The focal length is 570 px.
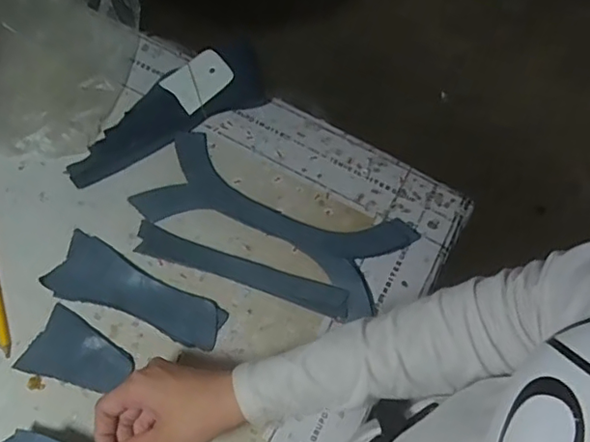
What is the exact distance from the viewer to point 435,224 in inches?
21.87

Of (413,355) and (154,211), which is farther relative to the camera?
(154,211)

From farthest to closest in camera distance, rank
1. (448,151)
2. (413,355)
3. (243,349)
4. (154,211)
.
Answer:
(448,151)
(154,211)
(243,349)
(413,355)

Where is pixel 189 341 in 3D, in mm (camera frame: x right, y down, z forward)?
(-91, 104, 485)

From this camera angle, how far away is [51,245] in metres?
0.515

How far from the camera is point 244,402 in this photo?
393 mm

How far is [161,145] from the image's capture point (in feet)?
1.860

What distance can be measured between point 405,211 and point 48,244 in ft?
1.109

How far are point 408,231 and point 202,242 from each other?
198mm

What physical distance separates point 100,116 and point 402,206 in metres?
0.316

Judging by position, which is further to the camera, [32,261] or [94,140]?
[94,140]

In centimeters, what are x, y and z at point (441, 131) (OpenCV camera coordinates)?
(44.2, -26.9, 172.6)

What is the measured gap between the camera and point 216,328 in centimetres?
49.1

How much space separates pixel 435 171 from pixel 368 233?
126.1 cm

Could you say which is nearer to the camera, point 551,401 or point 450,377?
point 551,401

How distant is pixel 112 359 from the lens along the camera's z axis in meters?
0.473

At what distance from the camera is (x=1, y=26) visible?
0.575 m

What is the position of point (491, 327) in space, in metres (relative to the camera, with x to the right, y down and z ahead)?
(0.129, 0.070, 0.377)

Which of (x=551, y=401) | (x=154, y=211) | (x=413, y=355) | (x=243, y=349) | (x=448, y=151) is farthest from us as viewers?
(x=448, y=151)

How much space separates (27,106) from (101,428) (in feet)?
1.055

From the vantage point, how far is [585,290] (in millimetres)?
326

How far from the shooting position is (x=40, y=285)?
1.622 feet

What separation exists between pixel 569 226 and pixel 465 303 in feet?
4.614
